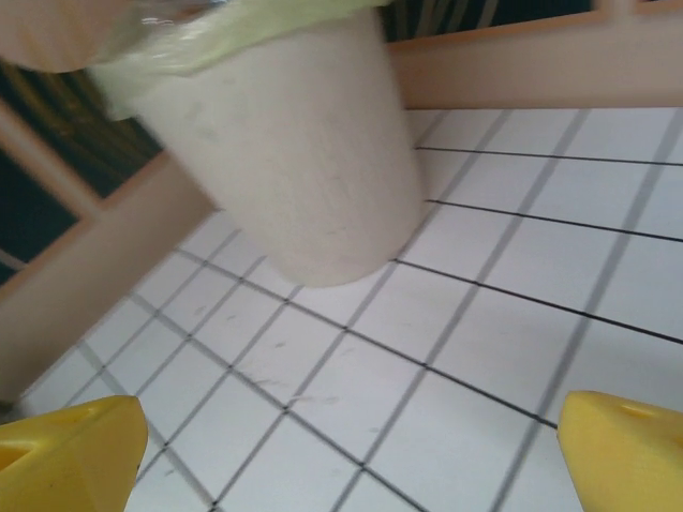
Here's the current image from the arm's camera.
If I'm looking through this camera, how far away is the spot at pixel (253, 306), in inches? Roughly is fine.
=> Approximately 21 inches
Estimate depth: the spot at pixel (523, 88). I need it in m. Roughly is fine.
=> Approximately 0.57 metres
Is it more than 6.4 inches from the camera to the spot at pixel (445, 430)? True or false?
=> True
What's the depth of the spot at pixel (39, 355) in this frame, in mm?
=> Approximately 665 millimetres
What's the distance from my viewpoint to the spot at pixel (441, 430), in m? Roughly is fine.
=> Approximately 0.33 metres
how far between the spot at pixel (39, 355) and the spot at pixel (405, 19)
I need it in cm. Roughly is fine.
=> Approximately 76 centimetres
